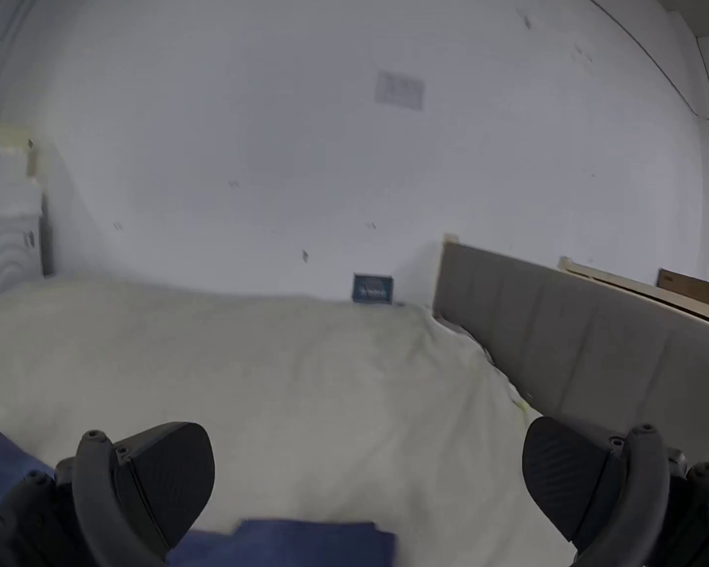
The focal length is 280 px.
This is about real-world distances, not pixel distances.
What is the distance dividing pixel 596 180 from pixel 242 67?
2084 mm

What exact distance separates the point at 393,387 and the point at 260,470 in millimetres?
331

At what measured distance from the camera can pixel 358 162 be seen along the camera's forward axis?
3.655ft

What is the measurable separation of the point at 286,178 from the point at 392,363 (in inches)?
33.66

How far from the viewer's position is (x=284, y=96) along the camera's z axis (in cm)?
100.8

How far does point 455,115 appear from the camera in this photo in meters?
1.096

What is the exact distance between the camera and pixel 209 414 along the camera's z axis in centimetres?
43.2

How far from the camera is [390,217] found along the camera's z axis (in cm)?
118.6

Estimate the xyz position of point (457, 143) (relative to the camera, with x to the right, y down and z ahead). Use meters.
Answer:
(0.470, -0.651, 1.130)

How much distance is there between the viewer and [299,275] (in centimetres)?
120.1

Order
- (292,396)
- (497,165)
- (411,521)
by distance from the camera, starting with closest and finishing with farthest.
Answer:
1. (411,521)
2. (292,396)
3. (497,165)

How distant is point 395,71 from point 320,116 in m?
0.409

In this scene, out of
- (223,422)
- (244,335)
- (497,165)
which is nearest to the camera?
(223,422)

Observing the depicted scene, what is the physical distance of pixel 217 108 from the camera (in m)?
0.983

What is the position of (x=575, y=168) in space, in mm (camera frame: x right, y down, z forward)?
(1297, -690, 1216)

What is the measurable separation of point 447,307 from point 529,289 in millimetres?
469

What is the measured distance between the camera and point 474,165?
1164 mm

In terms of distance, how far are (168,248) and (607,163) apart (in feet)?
8.594

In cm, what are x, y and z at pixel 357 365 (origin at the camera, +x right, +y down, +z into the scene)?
(0.6, 19.9, 66.4)

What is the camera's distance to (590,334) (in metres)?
0.379

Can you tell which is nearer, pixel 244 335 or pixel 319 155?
pixel 244 335

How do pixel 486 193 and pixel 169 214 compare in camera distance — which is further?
pixel 486 193
